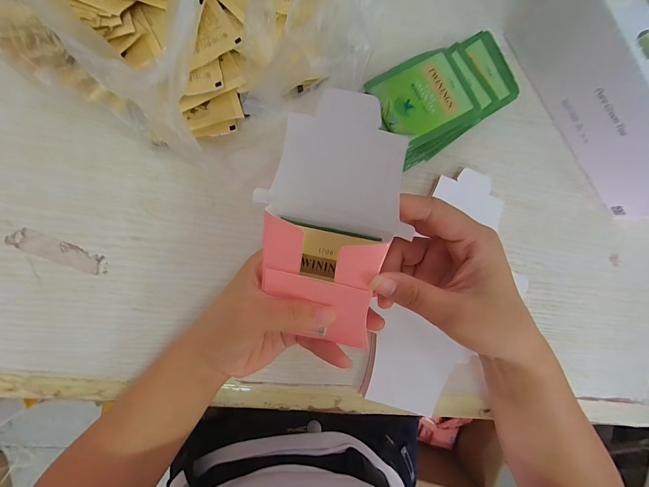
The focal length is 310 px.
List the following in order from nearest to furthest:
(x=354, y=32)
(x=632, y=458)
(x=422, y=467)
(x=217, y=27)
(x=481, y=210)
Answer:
(x=354, y=32), (x=217, y=27), (x=481, y=210), (x=632, y=458), (x=422, y=467)

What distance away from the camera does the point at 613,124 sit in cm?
25.5

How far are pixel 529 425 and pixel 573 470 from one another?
0.046 metres

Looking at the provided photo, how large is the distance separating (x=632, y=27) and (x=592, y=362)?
0.290m

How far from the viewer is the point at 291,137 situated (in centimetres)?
17.3

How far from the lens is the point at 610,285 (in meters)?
0.307

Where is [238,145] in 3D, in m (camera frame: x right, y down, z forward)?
(-0.070, -0.080, 0.252)

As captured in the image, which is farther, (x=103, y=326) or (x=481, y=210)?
(x=481, y=210)

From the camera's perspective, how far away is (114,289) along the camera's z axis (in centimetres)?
25.0

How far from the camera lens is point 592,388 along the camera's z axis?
30.9 centimetres

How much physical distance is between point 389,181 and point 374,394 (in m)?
0.192

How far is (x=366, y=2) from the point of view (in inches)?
8.35

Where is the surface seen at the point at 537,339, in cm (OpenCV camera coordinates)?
(13.3, 6.0, 19.3)

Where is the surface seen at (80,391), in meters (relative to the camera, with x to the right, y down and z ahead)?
(-0.196, 0.119, 0.247)

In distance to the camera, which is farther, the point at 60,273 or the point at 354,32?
the point at 60,273

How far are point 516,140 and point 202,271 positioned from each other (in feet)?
1.031

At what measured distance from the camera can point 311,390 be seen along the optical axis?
0.270 metres

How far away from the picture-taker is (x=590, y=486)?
0.754 feet

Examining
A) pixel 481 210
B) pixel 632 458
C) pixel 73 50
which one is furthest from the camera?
pixel 632 458

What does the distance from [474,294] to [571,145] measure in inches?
9.02

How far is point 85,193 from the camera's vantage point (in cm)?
24.8

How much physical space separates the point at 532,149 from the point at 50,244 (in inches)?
17.00

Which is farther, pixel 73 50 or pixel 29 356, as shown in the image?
pixel 29 356
